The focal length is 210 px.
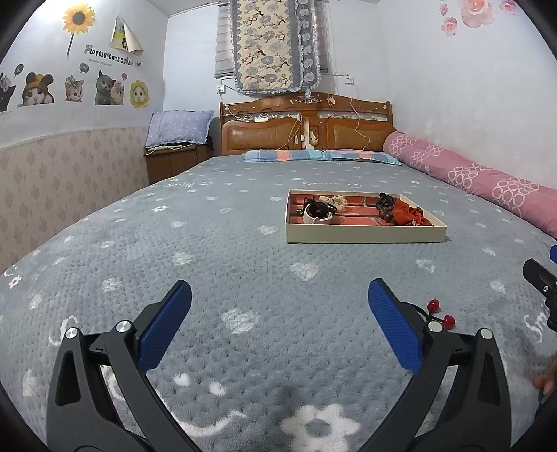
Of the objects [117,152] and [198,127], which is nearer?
[117,152]

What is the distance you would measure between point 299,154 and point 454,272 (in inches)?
57.92

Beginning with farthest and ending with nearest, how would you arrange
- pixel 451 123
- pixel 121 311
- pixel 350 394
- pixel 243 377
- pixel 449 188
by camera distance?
pixel 451 123
pixel 449 188
pixel 121 311
pixel 243 377
pixel 350 394

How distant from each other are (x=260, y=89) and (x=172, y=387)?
2221 millimetres

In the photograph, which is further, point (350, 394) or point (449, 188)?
point (449, 188)

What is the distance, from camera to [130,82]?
131.8cm

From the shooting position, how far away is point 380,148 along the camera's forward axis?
1.832 m

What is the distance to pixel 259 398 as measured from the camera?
0.121 m

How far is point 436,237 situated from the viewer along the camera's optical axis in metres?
0.341

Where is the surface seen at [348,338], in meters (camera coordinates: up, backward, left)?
(-0.114, -0.180, -0.068)

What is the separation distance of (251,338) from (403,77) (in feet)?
7.704

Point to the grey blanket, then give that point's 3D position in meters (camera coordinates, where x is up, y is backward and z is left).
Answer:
(216, 243), at (-0.039, -0.367, 0.109)

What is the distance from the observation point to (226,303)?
232 mm

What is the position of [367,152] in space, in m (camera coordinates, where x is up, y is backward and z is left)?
(0.609, -1.699, -0.776)

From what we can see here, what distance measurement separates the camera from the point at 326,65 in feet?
5.736

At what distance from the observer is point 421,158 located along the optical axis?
1234 millimetres

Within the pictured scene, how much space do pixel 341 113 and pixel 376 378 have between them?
7.354 feet

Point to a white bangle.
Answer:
[315, 216]

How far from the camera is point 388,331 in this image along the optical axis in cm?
8.2
